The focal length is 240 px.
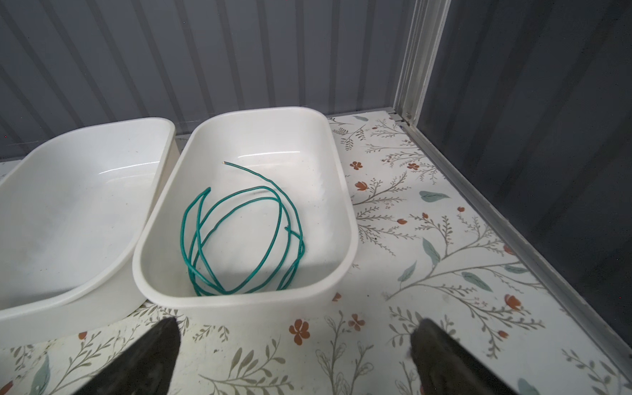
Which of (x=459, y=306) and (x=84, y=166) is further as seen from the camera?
(x=84, y=166)

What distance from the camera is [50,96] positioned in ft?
1.156

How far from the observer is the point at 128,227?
0.259m

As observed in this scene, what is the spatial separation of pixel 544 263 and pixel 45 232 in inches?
21.29

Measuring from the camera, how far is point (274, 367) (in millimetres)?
176

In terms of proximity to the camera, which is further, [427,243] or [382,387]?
[427,243]

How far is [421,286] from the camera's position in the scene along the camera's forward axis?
8.68 inches

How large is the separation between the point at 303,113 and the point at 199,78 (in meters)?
0.212

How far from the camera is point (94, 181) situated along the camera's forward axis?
12.08 inches

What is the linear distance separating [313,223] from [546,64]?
0.901 ft

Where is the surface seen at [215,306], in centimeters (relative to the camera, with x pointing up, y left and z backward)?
(-6.1, 6.1, -14.1)

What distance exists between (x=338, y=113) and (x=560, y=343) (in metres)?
0.409

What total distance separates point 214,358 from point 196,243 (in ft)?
0.320

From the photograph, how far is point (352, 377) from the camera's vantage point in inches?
6.82

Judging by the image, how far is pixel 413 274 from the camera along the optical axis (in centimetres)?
22.8

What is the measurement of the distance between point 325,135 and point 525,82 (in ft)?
0.724

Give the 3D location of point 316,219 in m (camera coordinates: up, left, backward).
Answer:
(-0.022, 0.001, -0.265)

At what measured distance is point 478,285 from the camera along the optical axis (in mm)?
222

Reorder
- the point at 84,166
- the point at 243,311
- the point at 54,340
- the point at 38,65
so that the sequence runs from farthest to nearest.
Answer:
1. the point at 38,65
2. the point at 84,166
3. the point at 54,340
4. the point at 243,311

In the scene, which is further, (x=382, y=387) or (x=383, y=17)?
(x=383, y=17)

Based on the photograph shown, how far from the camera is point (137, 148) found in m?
0.317

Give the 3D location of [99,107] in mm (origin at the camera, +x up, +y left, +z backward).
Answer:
(144, 369, -380)

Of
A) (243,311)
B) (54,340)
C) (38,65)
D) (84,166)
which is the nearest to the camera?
(243,311)
